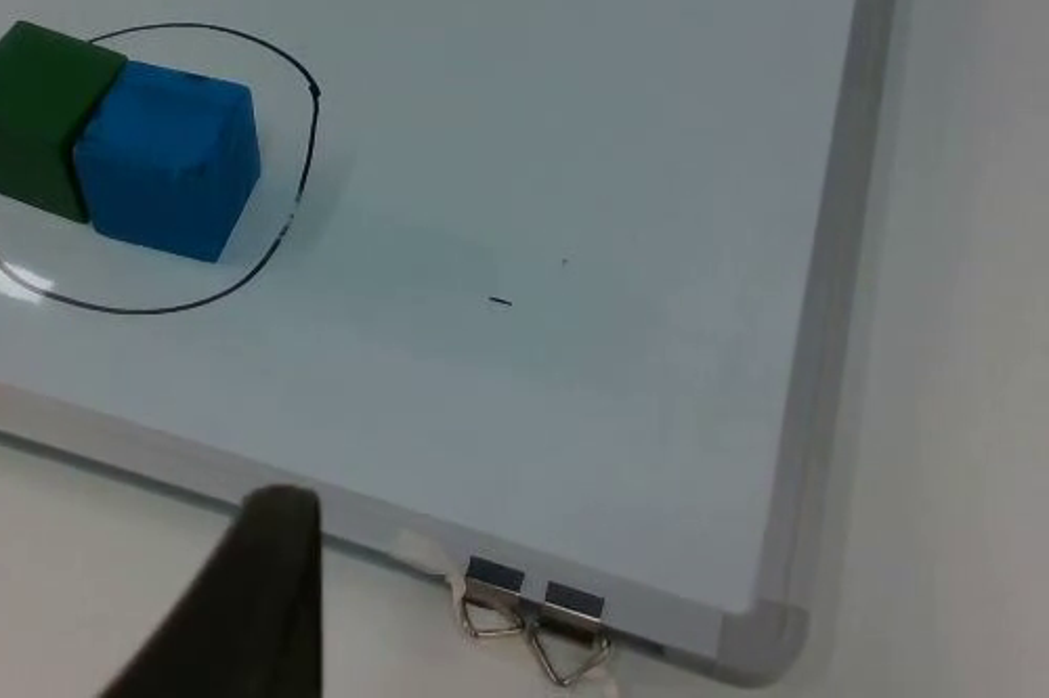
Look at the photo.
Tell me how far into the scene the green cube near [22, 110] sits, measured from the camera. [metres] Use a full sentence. From the viewpoint of this photo, the green cube near [22, 110] is 0.469 m away.
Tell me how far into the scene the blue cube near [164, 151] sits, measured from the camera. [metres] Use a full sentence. From the viewpoint of this photo, the blue cube near [164, 151] is 0.453 m away.
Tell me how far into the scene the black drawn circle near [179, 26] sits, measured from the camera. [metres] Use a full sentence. From the viewpoint of this photo, the black drawn circle near [179, 26] is 0.576 m away.
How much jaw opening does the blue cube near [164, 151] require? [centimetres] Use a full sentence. The span of the blue cube near [164, 151] from edge to edge is 7.0 cm.
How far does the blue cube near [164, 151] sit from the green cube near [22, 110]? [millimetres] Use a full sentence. The distance of the green cube near [22, 110] from the blue cube near [164, 151] is about 59 mm.
